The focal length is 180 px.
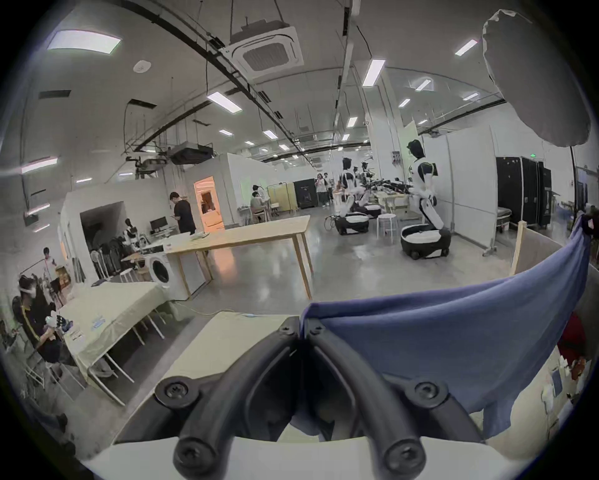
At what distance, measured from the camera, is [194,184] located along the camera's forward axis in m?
6.411

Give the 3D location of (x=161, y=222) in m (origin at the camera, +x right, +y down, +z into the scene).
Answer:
(-5.354, -0.684, 5.512)

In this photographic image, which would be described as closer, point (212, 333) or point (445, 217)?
point (212, 333)

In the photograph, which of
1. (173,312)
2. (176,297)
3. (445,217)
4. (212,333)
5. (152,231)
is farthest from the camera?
(152,231)

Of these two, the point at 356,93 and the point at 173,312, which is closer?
the point at 173,312

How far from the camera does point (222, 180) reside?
20.322ft

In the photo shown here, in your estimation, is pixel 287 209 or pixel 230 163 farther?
pixel 287 209

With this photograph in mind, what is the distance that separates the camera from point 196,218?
6702 millimetres

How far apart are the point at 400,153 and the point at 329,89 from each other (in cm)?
354.1

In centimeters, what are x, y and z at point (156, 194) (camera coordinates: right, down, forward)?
(-570.1, -183.4, 541.7)

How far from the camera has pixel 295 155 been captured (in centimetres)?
698.2

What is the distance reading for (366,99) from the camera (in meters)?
4.127

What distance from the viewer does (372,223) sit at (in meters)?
4.081

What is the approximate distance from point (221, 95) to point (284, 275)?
369.1 centimetres

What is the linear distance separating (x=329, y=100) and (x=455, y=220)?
643.0 centimetres

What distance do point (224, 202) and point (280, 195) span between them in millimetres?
2273

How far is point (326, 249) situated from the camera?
121.48 inches

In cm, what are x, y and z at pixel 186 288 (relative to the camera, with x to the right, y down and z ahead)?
(-153.4, 64.2, 203.0)

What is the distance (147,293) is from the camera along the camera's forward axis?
1.189 m

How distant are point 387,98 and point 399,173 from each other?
248.5cm

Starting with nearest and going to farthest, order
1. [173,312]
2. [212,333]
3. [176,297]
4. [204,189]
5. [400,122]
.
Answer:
[212,333] < [173,312] < [176,297] < [400,122] < [204,189]

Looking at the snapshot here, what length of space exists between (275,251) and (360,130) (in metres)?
6.156

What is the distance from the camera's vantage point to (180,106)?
303.5 cm
